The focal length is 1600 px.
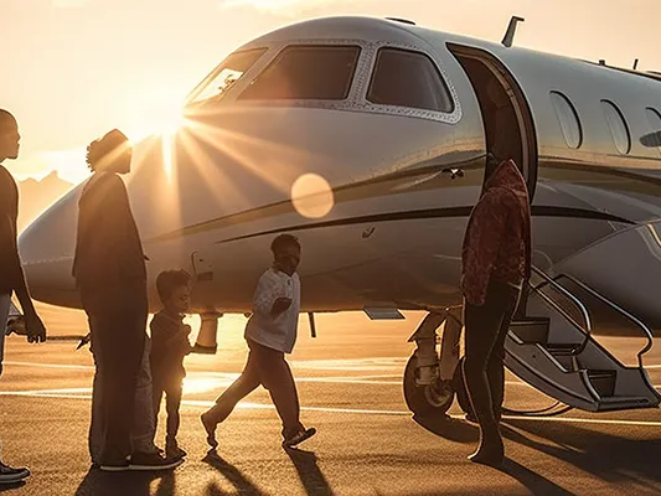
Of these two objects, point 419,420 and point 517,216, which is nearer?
point 517,216

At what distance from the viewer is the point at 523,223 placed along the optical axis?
991 centimetres

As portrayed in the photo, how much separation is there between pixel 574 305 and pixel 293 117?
2.85 metres

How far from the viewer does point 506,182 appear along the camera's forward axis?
32.6 feet

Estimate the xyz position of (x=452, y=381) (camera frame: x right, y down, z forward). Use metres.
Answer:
(1.01, 1.11, 13.27)

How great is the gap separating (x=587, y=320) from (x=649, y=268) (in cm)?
169

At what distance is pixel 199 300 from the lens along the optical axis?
10.5m

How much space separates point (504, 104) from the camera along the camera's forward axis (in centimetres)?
1196

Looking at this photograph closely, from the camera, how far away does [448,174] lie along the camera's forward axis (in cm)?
1118

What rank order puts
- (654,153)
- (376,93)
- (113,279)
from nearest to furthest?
(113,279) < (376,93) < (654,153)

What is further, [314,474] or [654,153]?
[654,153]

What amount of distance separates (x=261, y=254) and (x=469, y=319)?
1419 mm

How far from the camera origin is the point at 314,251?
1061 cm

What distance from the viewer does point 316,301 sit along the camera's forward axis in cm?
1126

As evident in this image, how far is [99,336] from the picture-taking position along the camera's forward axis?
924 centimetres

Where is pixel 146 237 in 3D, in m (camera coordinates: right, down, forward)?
(-1.15, -0.07, 10.05)

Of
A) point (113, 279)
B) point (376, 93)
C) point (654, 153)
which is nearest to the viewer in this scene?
point (113, 279)

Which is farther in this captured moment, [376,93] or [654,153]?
[654,153]

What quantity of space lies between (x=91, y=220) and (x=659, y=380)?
10.2m

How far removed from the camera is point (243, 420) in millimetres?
12307

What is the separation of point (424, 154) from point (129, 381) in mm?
2902

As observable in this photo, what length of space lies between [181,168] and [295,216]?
2.64ft

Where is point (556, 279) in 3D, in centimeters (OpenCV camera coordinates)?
(177, 25, 1248)
